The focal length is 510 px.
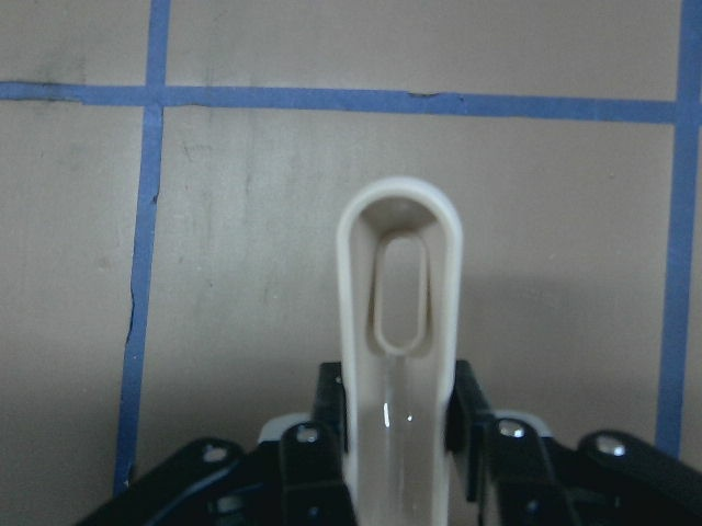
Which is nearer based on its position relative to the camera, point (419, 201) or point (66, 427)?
point (419, 201)

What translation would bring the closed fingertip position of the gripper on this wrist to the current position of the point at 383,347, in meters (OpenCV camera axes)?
(-0.005, -0.014, -0.012)

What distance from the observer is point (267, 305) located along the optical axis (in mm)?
235

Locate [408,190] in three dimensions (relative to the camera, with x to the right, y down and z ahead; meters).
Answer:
(0.011, -0.017, 0.119)

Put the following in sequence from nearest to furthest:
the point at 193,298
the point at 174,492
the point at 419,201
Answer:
the point at 174,492 → the point at 419,201 → the point at 193,298

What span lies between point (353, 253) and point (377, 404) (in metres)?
0.049

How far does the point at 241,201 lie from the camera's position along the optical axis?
23.8cm

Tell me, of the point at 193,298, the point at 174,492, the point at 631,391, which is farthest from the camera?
the point at 193,298

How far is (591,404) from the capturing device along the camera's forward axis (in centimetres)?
21.5

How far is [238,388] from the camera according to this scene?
0.236 meters

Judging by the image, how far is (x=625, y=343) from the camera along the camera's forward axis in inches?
8.43

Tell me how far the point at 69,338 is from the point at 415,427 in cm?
18.7

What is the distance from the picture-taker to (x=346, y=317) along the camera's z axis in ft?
0.431

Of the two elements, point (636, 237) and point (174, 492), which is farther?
point (636, 237)

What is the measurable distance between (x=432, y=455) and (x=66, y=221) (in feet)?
0.688

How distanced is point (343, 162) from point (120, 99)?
11.5 cm

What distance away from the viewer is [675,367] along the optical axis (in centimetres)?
21.1

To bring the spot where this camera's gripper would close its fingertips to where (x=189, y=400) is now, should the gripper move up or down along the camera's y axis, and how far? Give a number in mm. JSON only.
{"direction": "down", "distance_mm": 26}

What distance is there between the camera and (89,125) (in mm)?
250

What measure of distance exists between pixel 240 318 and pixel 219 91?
107mm

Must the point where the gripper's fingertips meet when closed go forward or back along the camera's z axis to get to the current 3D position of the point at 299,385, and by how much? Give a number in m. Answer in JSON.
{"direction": "forward", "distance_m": 0.073}

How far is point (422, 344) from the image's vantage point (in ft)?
0.461

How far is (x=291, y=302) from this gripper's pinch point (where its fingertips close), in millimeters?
88

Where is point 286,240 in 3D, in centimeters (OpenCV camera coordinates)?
(-3.4, -1.0, 23.5)

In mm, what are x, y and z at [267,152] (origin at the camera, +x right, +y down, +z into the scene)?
(-43, -51, 238)

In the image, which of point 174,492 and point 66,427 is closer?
point 174,492

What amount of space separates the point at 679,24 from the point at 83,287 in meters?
0.293
